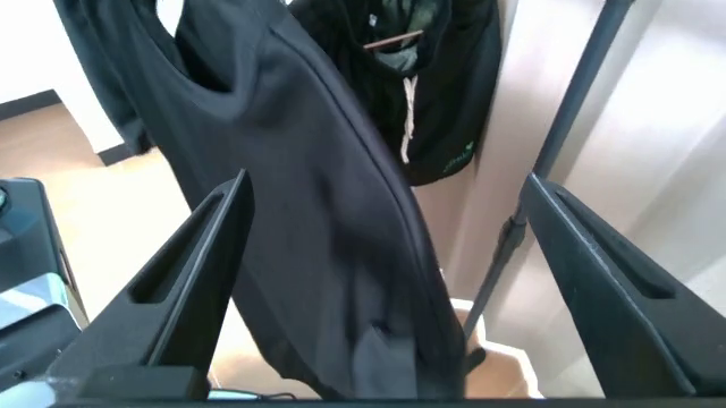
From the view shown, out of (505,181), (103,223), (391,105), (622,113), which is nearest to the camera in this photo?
(622,113)

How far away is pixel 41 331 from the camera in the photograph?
40.0 cm

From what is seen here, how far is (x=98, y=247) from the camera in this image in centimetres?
149.8

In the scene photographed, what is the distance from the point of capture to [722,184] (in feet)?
1.660

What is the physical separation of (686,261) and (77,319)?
87.0cm

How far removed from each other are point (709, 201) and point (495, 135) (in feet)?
1.208

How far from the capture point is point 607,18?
0.320 metres

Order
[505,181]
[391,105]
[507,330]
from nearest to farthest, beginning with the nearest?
[391,105] < [505,181] < [507,330]

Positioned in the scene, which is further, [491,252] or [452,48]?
[491,252]

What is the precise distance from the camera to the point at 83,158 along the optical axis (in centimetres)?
185.8

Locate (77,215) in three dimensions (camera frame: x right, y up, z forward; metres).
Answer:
(-1.268, -0.045, 1.610)

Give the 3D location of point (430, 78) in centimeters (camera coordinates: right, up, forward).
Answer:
(12.6, 23.1, 66.2)

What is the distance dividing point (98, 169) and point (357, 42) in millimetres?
1822

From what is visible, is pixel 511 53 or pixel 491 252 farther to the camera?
pixel 491 252

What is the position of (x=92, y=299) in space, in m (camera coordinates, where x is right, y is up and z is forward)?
(-1.004, -0.351, 1.345)

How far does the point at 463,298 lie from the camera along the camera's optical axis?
4.116 feet

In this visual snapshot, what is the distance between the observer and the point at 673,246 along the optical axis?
1.945 ft

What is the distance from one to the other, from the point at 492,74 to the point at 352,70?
0.950 ft

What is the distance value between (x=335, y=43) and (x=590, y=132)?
44.0 centimetres

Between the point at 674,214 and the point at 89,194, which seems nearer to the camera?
the point at 674,214

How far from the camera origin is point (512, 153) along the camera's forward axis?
0.776m

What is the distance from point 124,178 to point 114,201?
5.99 inches

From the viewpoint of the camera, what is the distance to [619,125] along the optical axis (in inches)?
22.05
